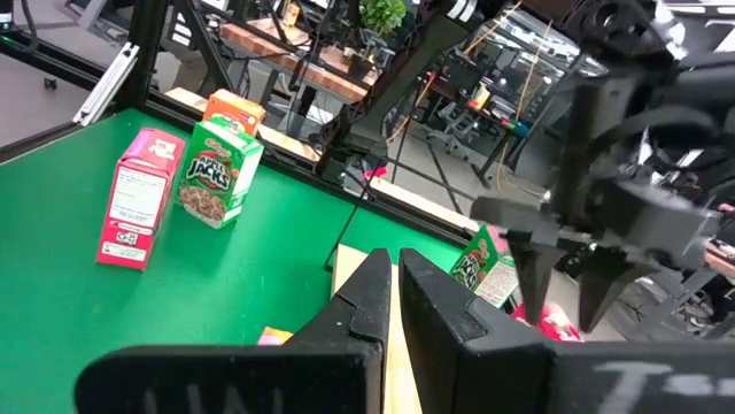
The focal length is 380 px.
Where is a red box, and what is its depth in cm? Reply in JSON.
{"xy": [146, 167], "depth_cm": 31.8}
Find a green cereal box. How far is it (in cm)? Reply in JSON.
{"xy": [225, 151], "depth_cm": 43.6}
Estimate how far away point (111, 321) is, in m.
0.322
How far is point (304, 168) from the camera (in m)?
0.714
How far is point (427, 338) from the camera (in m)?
0.077
